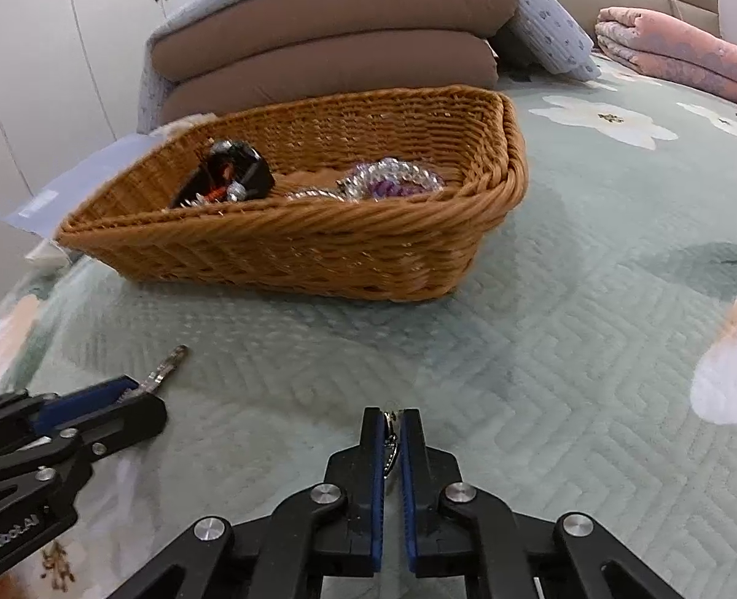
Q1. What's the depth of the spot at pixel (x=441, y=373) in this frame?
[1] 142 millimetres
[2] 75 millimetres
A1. [1] 142 millimetres

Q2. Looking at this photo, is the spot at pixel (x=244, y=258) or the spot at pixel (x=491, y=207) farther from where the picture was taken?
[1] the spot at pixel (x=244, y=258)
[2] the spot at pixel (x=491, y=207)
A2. [1] the spot at pixel (x=244, y=258)

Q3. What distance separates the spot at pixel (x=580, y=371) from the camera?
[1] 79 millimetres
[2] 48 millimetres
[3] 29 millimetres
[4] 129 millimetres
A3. [4] 129 millimetres

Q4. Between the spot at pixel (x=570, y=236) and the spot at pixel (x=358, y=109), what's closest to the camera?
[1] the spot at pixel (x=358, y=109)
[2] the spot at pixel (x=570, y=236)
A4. [2] the spot at pixel (x=570, y=236)

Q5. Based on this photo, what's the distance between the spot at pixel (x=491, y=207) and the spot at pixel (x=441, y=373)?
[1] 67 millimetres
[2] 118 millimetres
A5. [1] 67 millimetres

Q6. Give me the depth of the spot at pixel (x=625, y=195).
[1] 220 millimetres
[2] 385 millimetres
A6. [1] 220 millimetres

